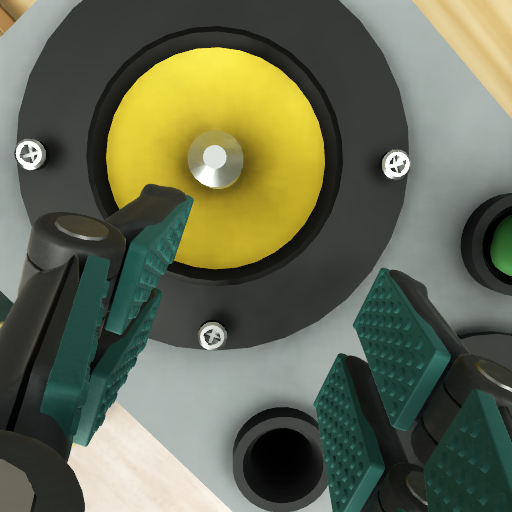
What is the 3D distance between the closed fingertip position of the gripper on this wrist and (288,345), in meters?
0.069

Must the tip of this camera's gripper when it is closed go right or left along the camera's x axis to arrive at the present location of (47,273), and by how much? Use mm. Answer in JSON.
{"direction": "left", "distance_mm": 33}

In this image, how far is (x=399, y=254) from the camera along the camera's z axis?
0.191 metres

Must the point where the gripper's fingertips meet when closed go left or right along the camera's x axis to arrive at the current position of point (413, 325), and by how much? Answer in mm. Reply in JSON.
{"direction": "right", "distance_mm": 35}

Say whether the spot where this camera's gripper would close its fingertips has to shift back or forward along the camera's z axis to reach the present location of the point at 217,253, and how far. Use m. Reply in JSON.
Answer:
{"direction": "forward", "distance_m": 0.060}

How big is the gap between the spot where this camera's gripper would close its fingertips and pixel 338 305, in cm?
6.5

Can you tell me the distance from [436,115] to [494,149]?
1.06 inches

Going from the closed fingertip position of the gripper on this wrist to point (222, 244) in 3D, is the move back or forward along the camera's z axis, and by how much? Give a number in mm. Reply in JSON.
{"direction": "forward", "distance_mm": 61}

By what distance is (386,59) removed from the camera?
183mm

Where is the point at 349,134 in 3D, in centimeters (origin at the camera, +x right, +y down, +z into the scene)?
(3.5, -4.5, 17.7)

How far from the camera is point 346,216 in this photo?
0.592 ft

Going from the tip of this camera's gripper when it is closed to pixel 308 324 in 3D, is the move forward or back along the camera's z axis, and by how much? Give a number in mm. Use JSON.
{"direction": "forward", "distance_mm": 57}

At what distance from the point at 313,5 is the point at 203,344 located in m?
0.128

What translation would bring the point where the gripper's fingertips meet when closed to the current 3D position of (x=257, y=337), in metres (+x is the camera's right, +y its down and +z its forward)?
(0.001, 0.010, 0.057)

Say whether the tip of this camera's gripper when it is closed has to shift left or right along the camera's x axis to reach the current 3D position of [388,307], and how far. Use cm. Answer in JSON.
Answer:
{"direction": "right", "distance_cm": 3.3}

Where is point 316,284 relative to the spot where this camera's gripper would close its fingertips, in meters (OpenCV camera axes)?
(0.023, -0.010, 0.055)

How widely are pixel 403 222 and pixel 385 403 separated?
0.325 ft

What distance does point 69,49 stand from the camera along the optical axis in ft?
0.557

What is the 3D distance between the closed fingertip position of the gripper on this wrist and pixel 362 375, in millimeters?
34

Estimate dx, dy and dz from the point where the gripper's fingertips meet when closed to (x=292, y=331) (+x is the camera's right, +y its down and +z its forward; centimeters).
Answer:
(1.4, 0.8, 5.7)
